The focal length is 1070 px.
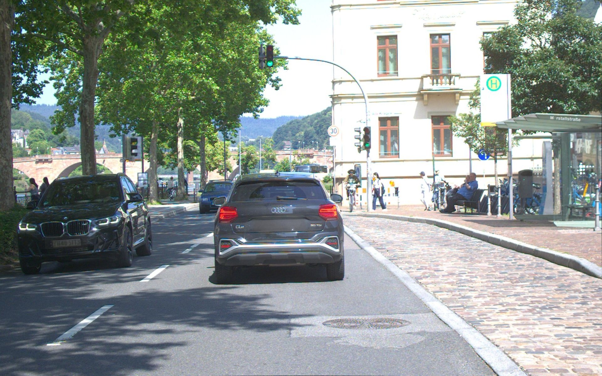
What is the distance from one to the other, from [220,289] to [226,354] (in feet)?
16.8

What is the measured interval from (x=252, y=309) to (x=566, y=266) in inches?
221

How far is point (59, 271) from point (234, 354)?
10613 mm

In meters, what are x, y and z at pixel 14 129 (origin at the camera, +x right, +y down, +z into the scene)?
(-6.73, -1.29, 25.41)

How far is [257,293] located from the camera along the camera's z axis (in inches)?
531

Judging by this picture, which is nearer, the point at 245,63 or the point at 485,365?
the point at 485,365

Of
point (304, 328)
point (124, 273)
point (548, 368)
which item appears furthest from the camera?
point (124, 273)

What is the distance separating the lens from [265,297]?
13042mm

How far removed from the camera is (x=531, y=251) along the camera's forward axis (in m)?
18.0

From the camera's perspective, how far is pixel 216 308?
12.0 metres

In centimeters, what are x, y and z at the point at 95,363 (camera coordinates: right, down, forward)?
(-162, 142, 855)

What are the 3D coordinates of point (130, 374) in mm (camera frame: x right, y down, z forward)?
(-1287, 1446, 8192)

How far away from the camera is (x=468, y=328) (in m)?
9.97

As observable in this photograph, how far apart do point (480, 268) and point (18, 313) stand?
6.62 metres

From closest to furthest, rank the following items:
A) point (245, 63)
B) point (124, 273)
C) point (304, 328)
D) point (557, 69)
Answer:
point (304, 328) < point (124, 273) < point (557, 69) < point (245, 63)

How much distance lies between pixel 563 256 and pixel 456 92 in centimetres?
3928

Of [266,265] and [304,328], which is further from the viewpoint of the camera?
[266,265]

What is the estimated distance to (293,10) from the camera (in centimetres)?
3464

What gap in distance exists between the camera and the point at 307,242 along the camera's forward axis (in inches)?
541

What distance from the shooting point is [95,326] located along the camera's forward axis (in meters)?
10.9

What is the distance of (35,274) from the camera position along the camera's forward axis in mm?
18815

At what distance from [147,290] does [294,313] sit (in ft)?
11.3

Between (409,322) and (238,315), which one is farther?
(238,315)
